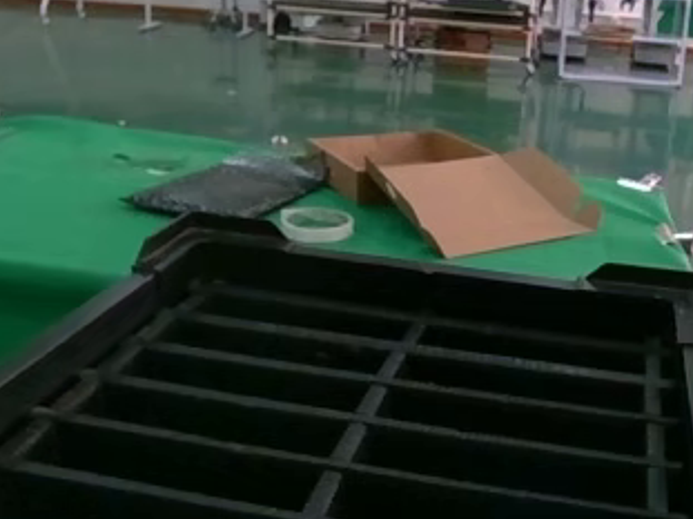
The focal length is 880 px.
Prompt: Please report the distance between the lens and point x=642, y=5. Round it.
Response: approximately 6.3 metres

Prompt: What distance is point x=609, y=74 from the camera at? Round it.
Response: approximately 6.1 metres

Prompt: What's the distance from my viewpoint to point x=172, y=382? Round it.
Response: approximately 0.5 metres

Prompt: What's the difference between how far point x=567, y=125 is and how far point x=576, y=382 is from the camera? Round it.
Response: approximately 4.4 metres

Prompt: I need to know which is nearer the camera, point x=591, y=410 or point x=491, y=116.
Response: point x=591, y=410

